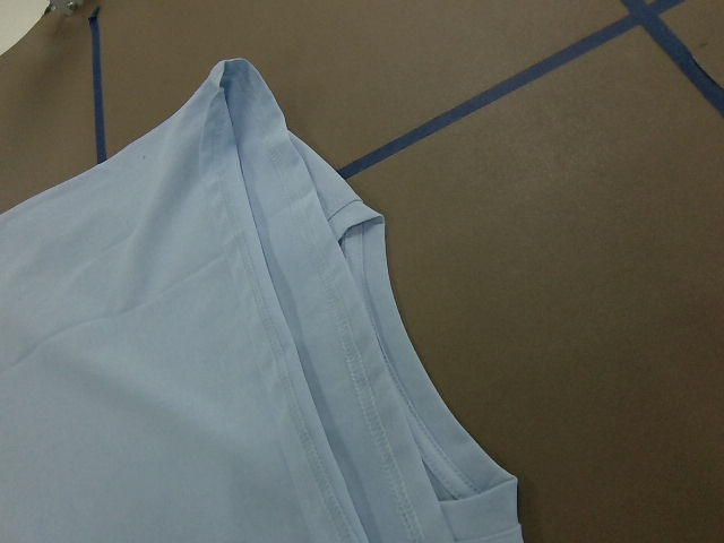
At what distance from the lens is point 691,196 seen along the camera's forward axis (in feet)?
0.829

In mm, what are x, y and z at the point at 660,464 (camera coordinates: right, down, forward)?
(124, 81, 218)

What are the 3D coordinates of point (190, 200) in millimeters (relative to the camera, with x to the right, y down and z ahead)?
(-128, -51, 387)

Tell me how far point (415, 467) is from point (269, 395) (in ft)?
0.306

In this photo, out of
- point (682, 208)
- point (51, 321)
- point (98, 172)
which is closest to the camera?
point (682, 208)

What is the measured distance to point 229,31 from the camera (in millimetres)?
451

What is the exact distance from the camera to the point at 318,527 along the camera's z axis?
25.9 cm

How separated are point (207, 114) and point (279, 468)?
0.887ft

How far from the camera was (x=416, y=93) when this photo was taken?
0.343 m

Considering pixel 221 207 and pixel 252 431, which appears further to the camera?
pixel 221 207

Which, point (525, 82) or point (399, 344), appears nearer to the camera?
point (399, 344)

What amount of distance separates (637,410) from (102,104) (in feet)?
1.615

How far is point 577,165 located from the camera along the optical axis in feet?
0.923

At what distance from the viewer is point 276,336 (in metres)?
0.309

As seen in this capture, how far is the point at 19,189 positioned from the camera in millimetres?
484

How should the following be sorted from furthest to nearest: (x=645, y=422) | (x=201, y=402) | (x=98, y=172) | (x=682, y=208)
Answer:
(x=98, y=172) → (x=201, y=402) → (x=682, y=208) → (x=645, y=422)

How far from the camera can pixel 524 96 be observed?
0.311 metres

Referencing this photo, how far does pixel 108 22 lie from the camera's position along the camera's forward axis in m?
0.540

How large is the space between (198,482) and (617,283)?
0.248 metres

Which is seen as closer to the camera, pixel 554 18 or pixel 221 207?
pixel 554 18

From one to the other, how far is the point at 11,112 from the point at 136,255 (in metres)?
0.298

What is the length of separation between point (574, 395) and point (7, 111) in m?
0.609

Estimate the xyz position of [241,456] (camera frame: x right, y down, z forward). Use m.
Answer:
(-0.068, 0.104, 0.291)
